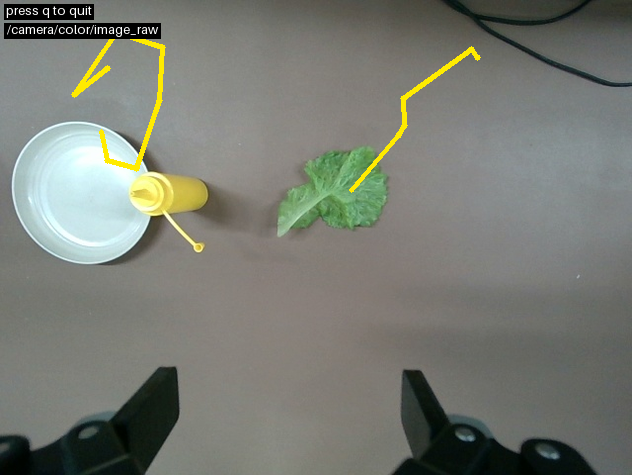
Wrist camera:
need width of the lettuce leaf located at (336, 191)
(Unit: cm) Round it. From the image, the width of the lettuce leaf located at (336, 191) is estimated at 14 cm.
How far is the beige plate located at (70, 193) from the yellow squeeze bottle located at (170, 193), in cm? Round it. distance from the beige plate located at (70, 193) to the yellow squeeze bottle located at (170, 193) is roughly 24 cm
